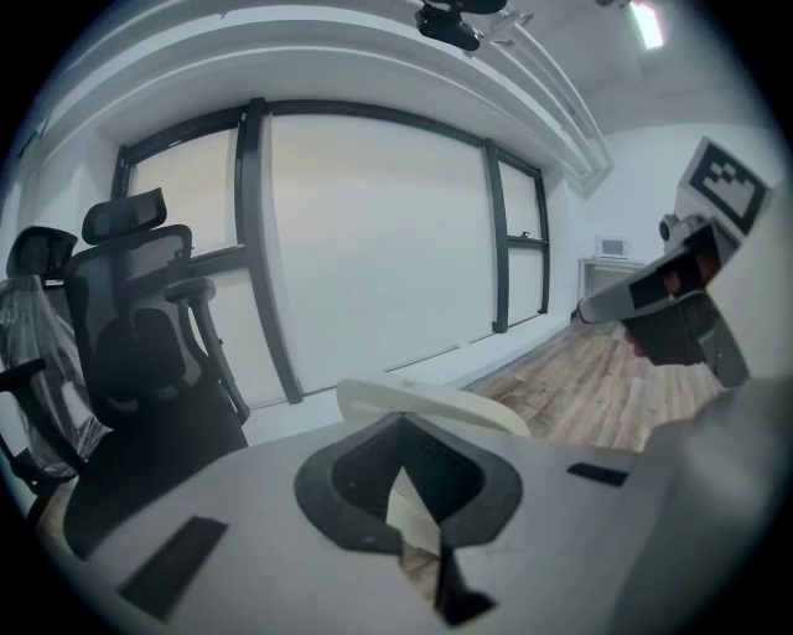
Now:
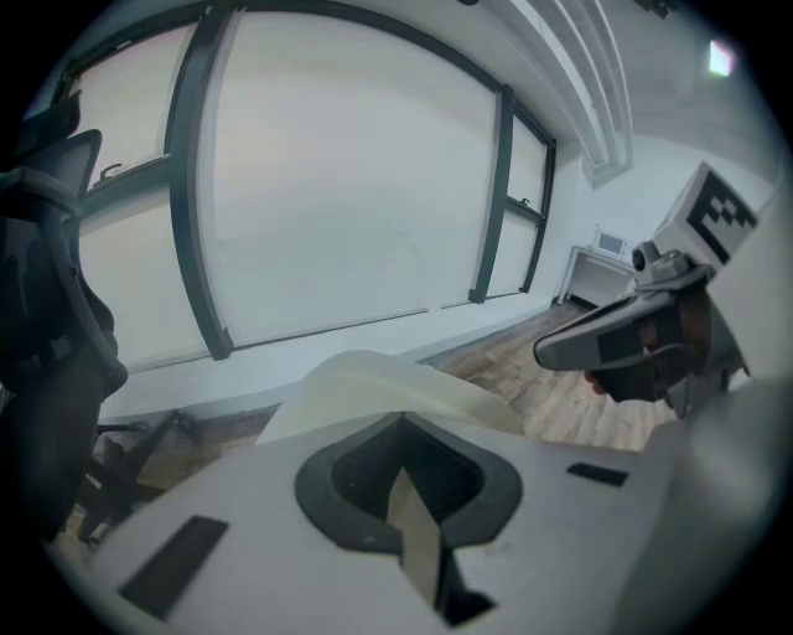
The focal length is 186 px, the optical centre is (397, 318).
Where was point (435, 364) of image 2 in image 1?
[472, 390]
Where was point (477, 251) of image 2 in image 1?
[492, 288]
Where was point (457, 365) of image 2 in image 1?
[491, 388]
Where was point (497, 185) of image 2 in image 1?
[497, 226]
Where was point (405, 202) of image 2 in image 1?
[428, 264]
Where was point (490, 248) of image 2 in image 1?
[502, 284]
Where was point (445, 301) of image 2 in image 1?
[472, 336]
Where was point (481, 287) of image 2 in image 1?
[501, 318]
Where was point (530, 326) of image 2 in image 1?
[553, 344]
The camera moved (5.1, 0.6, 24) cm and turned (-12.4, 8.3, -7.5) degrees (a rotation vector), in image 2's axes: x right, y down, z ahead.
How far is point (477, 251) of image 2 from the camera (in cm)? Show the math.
Match in image 1: (492, 288)
Lens distortion: small
Corrected for the turn = (492, 288) rotated by (12.4, -8.3, 7.5) degrees = (470, 259)
Parallax in y = 259 − 251 = 8 px, too small to triangulate
Depth ≈ 125.1 cm
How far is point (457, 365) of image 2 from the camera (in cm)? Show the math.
Match in image 1: (491, 388)
Lens distortion: too large to triangulate
Depth ≈ 88.6 cm
